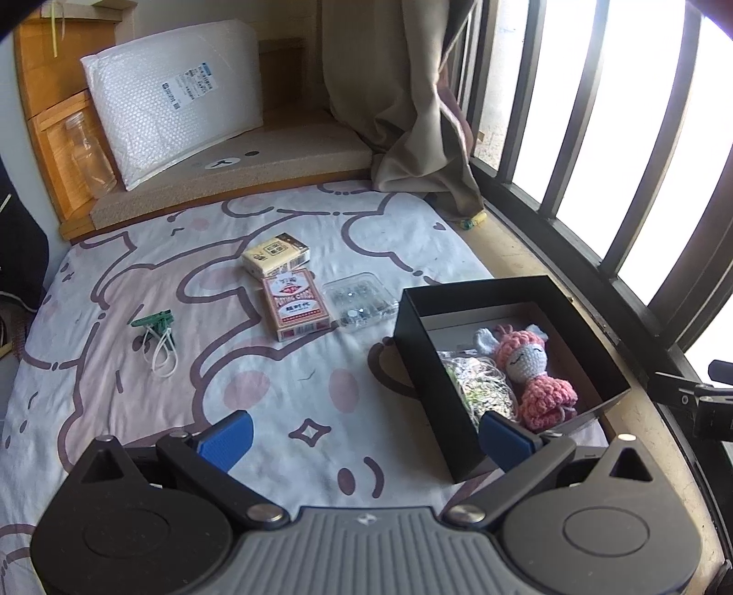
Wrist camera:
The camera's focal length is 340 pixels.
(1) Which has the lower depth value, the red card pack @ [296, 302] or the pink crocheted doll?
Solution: the pink crocheted doll
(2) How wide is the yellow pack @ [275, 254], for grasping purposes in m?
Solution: 0.080 metres
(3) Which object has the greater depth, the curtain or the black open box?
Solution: the curtain
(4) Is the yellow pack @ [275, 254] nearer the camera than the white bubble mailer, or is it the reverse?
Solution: the yellow pack
